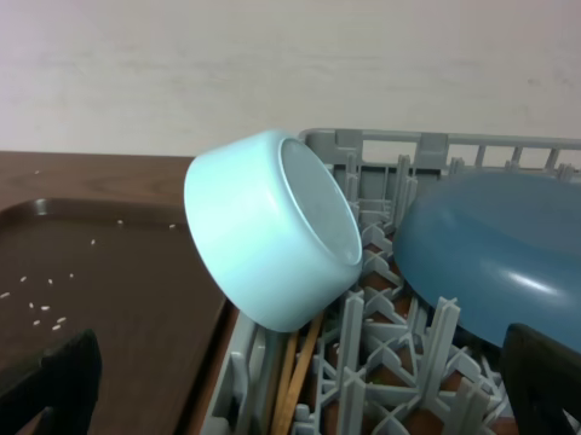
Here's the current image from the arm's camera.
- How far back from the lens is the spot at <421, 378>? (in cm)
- 25.2 cm.
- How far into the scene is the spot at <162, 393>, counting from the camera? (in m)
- 0.273 m.
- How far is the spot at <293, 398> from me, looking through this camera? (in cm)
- 25.1 cm.
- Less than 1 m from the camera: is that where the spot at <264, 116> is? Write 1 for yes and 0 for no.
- 1
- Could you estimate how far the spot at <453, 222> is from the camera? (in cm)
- 26.3 cm.
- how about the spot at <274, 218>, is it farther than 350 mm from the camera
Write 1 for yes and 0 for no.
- 0
